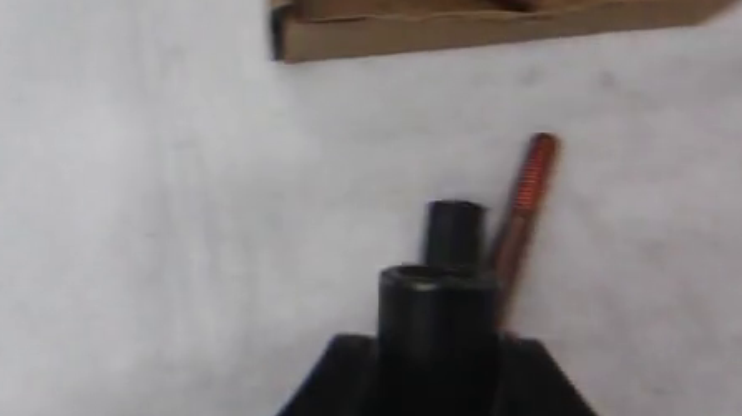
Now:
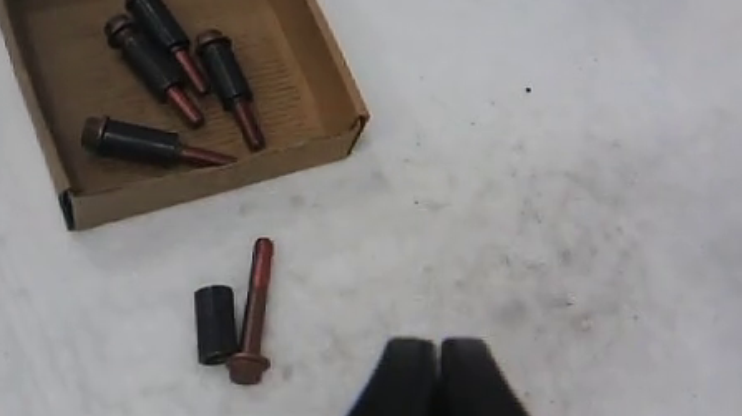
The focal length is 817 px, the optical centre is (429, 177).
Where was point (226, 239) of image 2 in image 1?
[493, 119]
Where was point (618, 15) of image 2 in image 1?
out of view
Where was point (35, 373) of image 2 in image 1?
[193, 270]
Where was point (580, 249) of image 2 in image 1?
out of view
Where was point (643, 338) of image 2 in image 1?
out of view
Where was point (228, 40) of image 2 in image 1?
out of view
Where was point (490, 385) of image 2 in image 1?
on the gripper
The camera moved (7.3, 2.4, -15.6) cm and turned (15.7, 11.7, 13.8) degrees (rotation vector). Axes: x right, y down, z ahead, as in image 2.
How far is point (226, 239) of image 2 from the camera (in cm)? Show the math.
Match in image 1: (493, 119)
Lens distortion: small
Without the rotation = (493, 119) rotated by (-15.7, -11.7, -13.8) degrees = (337, 351)
Parallax in y = 351 - 239 = 112 px
Pixels from centre = 351 - 177 = 174 px
Depth = (focal length * move down - pixels from centre * move ahead) / parallax = (817 * 2.4 - 174 * (-15.6)) / 112 = (1960.8 - (-2714.4)) / 112 = 4675.2 / 112 = 41.7 cm
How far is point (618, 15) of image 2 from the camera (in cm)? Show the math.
Match in image 1: out of view, so can't triangulate
Depth by eye: about 57.7 cm
